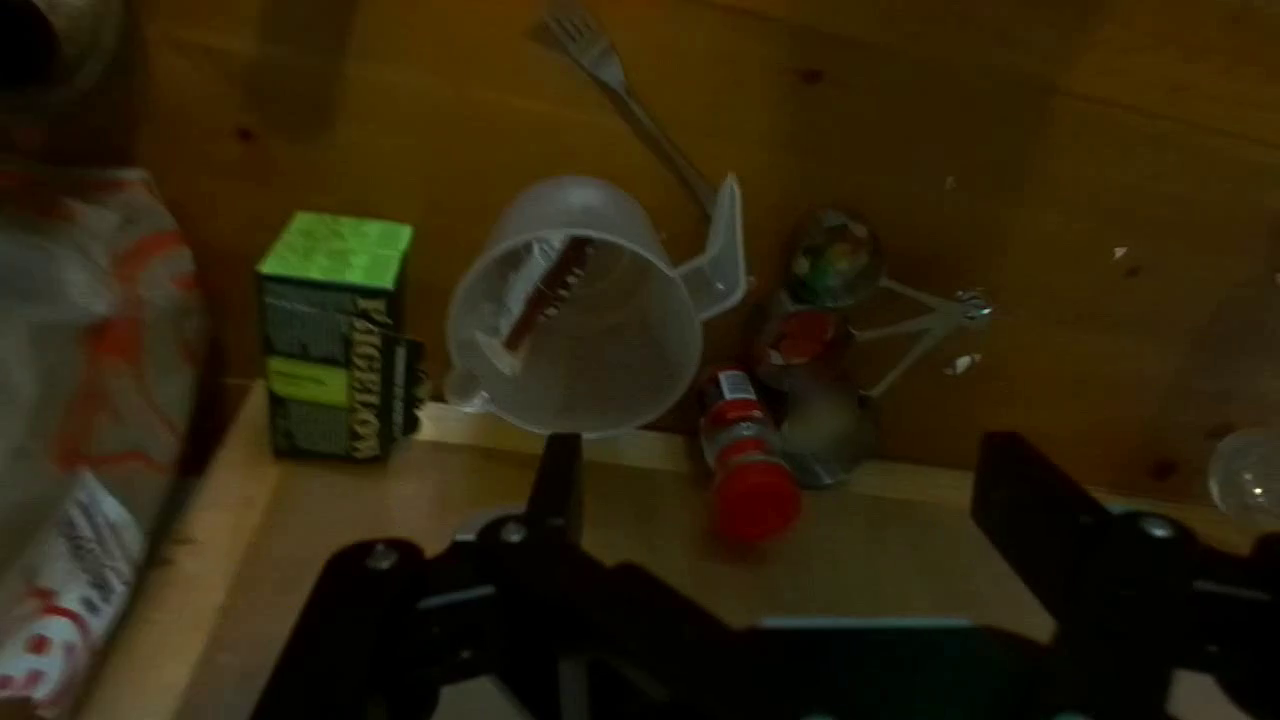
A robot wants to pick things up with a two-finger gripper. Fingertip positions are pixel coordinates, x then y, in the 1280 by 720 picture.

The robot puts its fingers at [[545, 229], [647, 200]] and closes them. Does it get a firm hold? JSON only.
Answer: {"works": false, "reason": "finger_hits_object"}

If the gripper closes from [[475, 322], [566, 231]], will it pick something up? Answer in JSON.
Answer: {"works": false, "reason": "too_narrow"}

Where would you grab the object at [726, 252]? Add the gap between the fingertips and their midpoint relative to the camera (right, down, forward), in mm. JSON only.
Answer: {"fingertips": [[448, 275], [589, 280]], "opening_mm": 83, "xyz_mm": [-75, -51, 436]}

